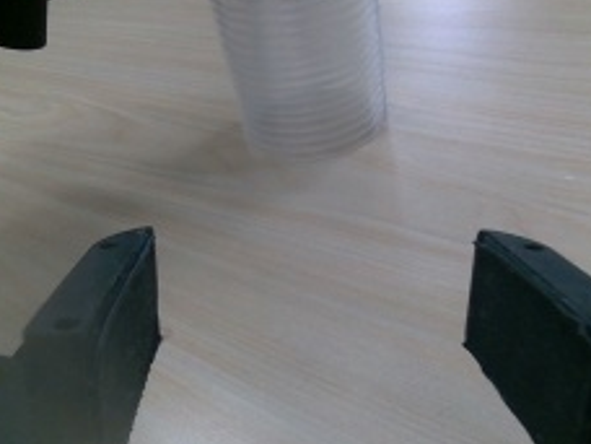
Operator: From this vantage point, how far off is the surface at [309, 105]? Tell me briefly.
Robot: Close to 24.2 centimeters.
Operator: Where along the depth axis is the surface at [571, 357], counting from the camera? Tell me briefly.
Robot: Around 7.6 centimeters.
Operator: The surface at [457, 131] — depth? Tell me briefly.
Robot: Looks like 25.5 centimeters.
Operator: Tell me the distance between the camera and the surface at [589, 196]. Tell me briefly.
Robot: Close to 20.9 centimeters.
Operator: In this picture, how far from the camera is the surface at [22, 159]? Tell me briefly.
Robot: It's about 30.7 centimeters away.
